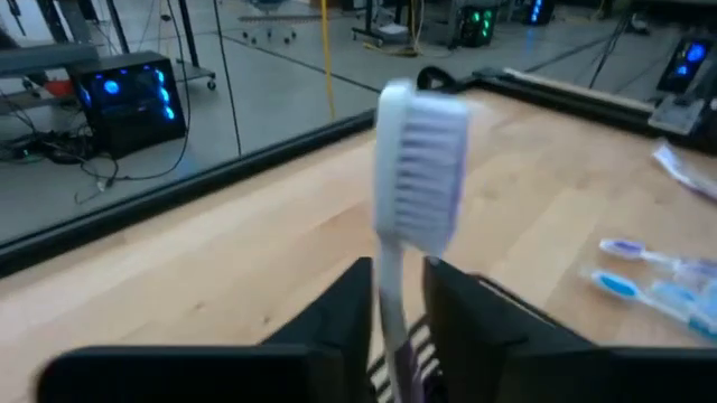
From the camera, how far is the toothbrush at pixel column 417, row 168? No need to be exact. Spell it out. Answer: Three inches
